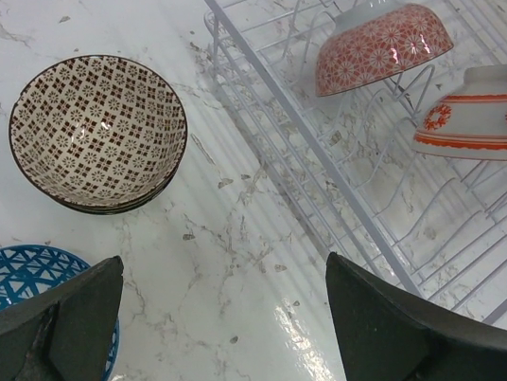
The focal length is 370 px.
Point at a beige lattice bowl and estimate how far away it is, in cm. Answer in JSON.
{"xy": [99, 122], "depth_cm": 30.1}
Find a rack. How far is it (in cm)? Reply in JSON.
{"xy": [433, 224], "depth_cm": 37.5}
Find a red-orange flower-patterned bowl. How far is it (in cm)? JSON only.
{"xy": [478, 122], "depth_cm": 24.9}
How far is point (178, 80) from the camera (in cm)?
36.6
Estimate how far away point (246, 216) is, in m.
0.338
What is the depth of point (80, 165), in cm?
29.2
